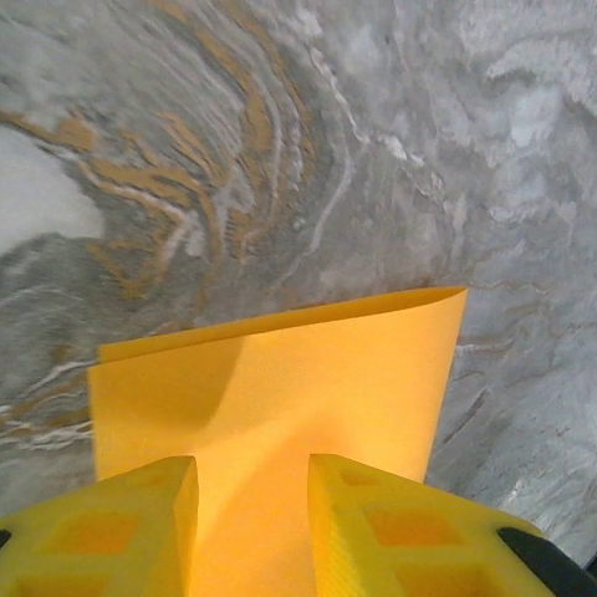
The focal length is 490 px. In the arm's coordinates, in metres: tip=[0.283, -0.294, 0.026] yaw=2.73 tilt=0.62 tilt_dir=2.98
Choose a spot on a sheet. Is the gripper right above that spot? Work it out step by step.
Sheet: at (312, 361)
Going straight down, the gripper lands at: (222, 456)
Error right in the image ≈ 0.021 m
Error up in the image ≈ 0.016 m
Image right, in the arm's axes = (cos(yaw), sin(yaw)) = (cos(2.73), sin(2.73)) = (-0.916, 0.400)
Image up, in the arm's axes = (-sin(yaw), cos(yaw)) = (-0.400, -0.916)
Move = error right × image right + error up × image up = 0.021 × (-0.916, 0.400) + 0.016 × (-0.400, -0.916) = (-0.026, -0.006) m
Target = tip + move = (0.283, -0.294) + (-0.026, -0.006) = (0.257, -0.300) m
Distance to move = √((-0.026)² + (-0.006)²) = 0.027 m
Lined up (within 0.02 m)? 0.027 ≥ 0.02, so no
